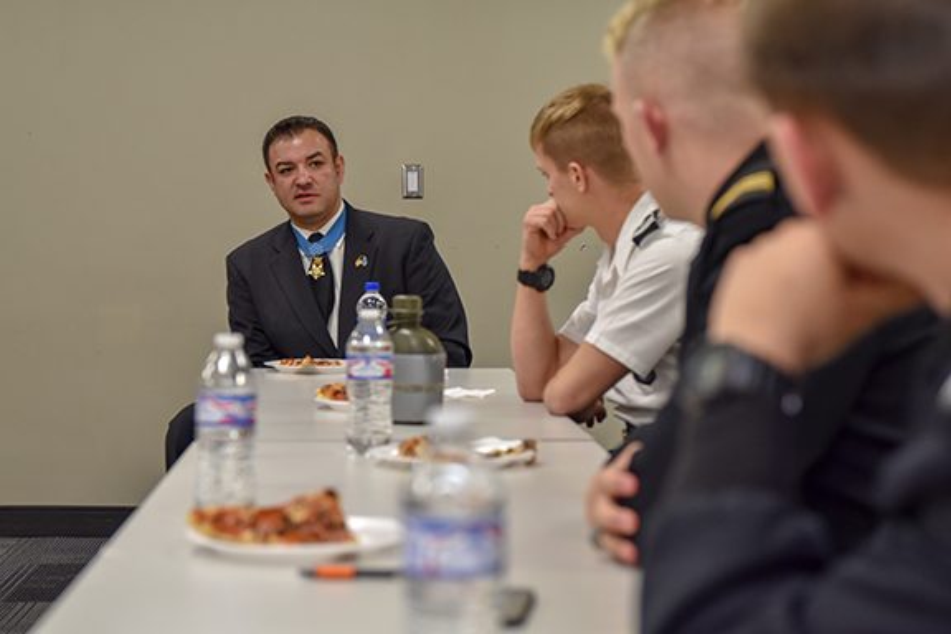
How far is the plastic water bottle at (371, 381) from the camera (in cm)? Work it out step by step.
Endpoints: (364, 309), (364, 453)
Physical size ≈ 27.9 cm
Apparent size = 453 - 309 = 144 px
Focal length ≈ 1280 px
Distance from the camera = focal length · physical size / apparent size = 1280 · 27.9 / 144 = 248.0 cm
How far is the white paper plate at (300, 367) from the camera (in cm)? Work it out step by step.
Endpoints: (265, 366), (345, 364)
Physical size ≈ 24.5 cm
Apparent size = √((345 - 265)² + (366 - 364)²) = 80 px
Distance from the camera = focal length · physical size / apparent size = 1280 · 24.5 / 80 = 392.0 cm
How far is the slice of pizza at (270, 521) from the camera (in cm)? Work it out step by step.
Endpoints: (195, 530), (343, 509)
Physical size ≈ 19.0 cm
Apparent size = √((343 - 195)² + (530 - 509)²) = 149 px
Distance from the camera = focal length · physical size / apparent size = 1280 · 19.0 / 149 = 163.2 cm
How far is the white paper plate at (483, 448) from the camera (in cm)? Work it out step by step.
Endpoints: (365, 454), (537, 454)
Physical size ≈ 30.4 cm
Apparent size = 537 - 365 = 172 px
Distance from the camera = focal length · physical size / apparent size = 1280 · 30.4 / 172 = 226.2 cm
